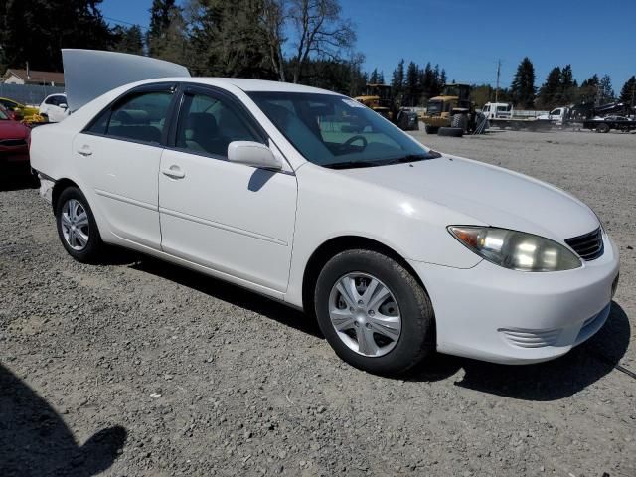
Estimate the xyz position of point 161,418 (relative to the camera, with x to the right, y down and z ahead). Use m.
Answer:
(-0.76, 0.88, 2.65)

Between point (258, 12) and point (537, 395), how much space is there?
51673 mm

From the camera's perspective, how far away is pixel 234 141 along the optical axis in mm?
3439

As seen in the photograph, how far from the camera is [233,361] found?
10.6ft

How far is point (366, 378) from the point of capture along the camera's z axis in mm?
3072

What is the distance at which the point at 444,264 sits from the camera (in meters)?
2.69

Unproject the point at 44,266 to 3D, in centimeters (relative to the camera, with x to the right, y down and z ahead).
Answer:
(-238, 25, 472)

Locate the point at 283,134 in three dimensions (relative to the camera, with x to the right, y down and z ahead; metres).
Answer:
(-0.21, -0.65, 3.40)

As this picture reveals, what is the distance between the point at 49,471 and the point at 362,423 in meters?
1.40

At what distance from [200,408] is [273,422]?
39 cm

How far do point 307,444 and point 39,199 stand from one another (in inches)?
258

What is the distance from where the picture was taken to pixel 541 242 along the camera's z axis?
8.93 ft

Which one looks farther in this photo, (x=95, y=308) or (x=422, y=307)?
(x=95, y=308)

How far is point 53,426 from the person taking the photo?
2.57 metres

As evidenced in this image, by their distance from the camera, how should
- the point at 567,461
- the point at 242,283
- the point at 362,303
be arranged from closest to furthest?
1. the point at 567,461
2. the point at 362,303
3. the point at 242,283

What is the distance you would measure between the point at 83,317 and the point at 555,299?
3.01 metres

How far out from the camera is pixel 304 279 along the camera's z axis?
3.22 m

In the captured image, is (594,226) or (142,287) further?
(142,287)

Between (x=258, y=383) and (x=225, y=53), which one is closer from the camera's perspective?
(x=258, y=383)

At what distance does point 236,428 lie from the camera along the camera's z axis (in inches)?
102

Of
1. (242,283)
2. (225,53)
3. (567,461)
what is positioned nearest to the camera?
(567,461)

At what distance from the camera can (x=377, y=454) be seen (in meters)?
2.45

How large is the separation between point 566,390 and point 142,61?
19.7 feet
